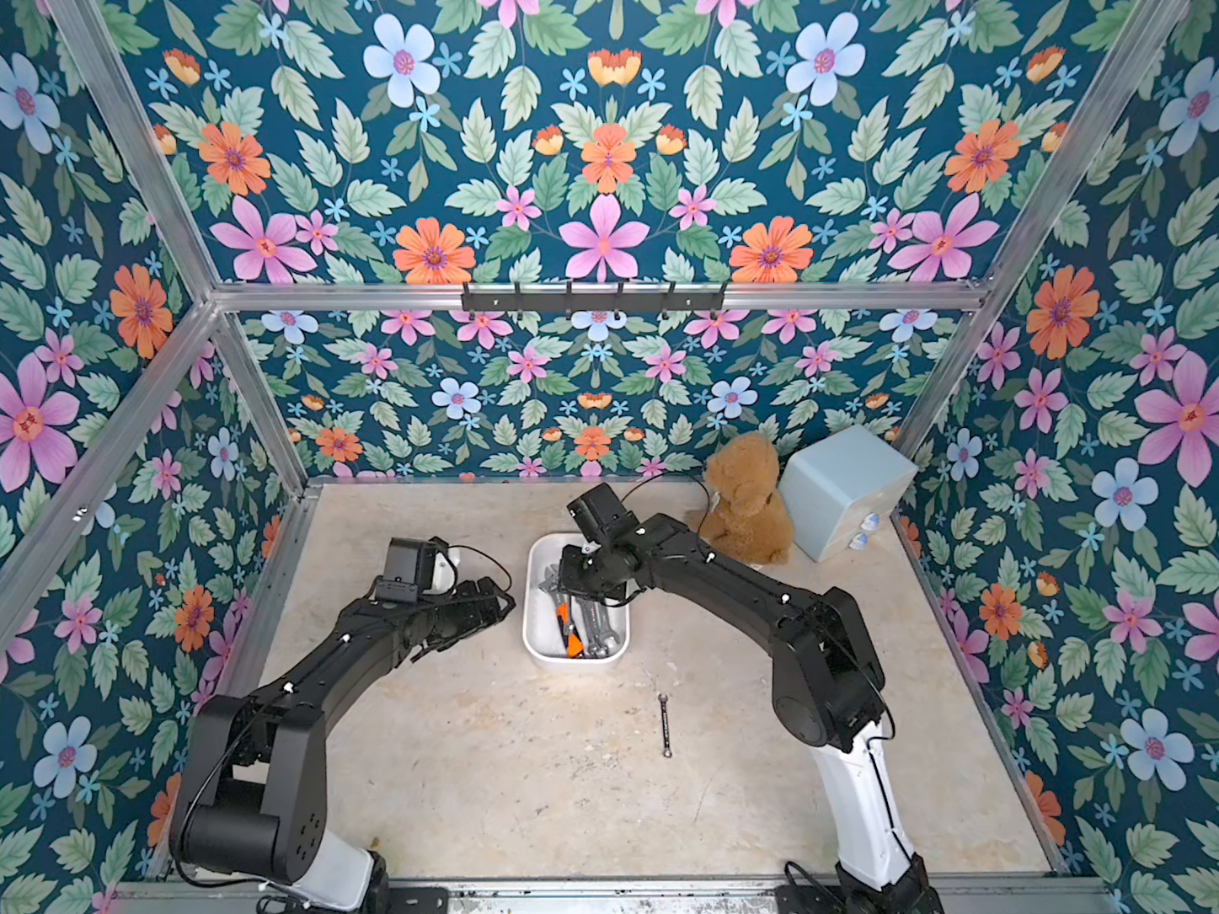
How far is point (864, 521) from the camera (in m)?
1.058
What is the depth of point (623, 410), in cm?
114.7
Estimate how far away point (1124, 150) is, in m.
0.749
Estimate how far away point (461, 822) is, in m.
0.835
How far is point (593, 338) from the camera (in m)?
1.032
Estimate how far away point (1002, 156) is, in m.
0.820
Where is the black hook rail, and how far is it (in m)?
(568, 301), 0.945 m
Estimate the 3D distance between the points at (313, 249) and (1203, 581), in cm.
117.9
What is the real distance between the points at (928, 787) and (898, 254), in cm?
77.2
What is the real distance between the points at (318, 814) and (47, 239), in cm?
69.0
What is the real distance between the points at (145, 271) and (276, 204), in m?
0.199
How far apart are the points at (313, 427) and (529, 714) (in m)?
0.680
